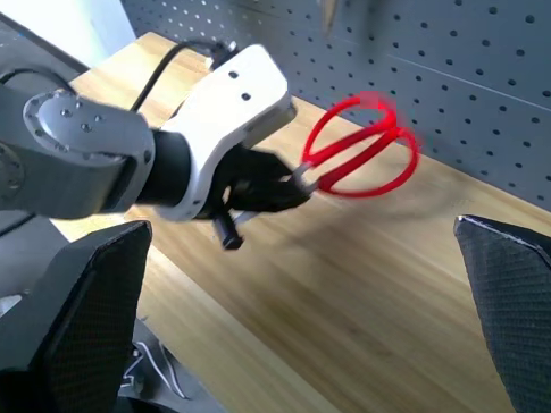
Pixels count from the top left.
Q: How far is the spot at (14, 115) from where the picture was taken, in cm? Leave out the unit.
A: 20.3
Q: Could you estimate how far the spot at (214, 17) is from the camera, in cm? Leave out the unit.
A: 57.6
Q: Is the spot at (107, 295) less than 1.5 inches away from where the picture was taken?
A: no
